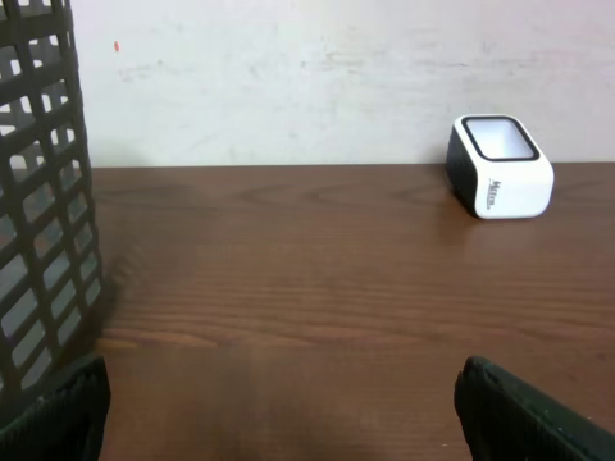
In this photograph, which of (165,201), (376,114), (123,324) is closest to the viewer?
(123,324)

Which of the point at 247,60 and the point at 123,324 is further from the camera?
the point at 247,60

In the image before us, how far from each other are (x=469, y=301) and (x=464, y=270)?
4.6cm

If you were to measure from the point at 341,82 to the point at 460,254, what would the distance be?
28.7 cm

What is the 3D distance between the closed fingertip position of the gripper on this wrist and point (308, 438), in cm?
19.5

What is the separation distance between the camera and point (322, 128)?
0.61 m

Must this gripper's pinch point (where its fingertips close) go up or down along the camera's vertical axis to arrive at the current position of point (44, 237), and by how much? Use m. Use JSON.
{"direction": "up", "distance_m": 0.030}

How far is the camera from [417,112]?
60.1 cm

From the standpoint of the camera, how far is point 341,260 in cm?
42.3

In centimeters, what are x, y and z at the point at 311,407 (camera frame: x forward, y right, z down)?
(28.2, 0.3, 12.0)

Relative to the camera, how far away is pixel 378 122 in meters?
0.60

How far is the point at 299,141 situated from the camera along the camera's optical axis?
61.4cm

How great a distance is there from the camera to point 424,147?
63.0cm

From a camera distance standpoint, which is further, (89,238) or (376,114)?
(376,114)

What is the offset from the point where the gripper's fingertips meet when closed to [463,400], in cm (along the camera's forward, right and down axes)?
(0.1, 4.2, 0.4)

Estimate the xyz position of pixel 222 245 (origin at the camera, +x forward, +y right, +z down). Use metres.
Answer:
(0.445, -0.093, 0.016)

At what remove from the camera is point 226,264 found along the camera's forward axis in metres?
0.42

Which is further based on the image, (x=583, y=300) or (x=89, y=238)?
(x=583, y=300)

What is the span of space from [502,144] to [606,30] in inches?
9.14

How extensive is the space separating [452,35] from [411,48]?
0.177 feet

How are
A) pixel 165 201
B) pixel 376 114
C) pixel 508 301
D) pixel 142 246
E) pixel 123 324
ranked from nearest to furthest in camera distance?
pixel 123 324 < pixel 508 301 < pixel 142 246 < pixel 165 201 < pixel 376 114

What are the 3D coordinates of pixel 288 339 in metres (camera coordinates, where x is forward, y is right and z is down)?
(0.333, -0.016, 0.088)

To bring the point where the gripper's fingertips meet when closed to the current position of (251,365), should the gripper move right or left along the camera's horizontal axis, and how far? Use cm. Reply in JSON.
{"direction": "left", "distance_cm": 3.5}

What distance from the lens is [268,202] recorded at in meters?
0.52

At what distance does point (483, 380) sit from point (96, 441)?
0.09 meters

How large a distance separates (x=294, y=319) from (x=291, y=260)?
83 mm

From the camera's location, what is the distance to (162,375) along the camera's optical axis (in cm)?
29.9
